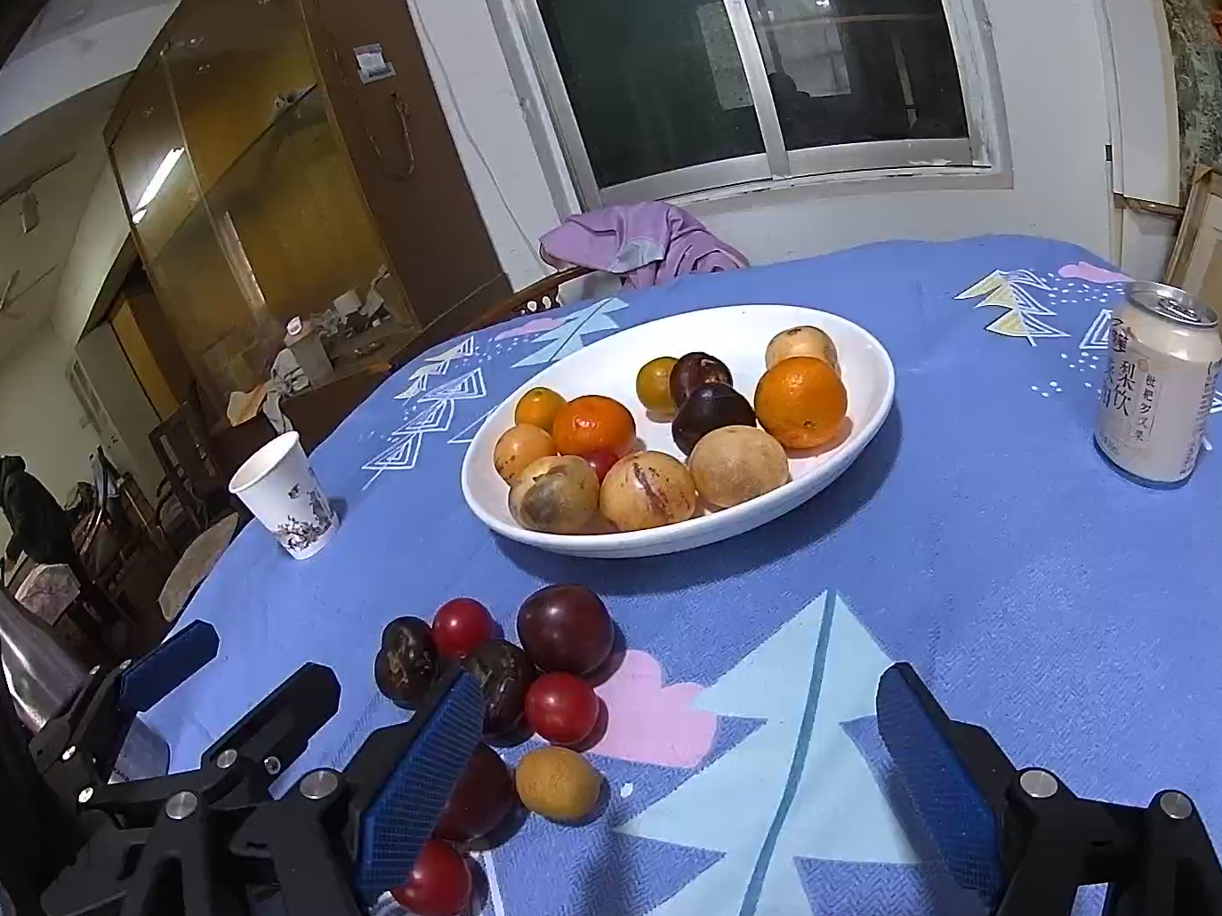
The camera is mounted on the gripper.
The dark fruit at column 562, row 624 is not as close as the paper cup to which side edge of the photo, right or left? left
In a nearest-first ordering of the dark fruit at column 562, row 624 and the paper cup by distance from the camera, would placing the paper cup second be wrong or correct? correct
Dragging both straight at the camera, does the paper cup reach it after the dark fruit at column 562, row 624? yes
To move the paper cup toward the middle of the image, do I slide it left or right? right
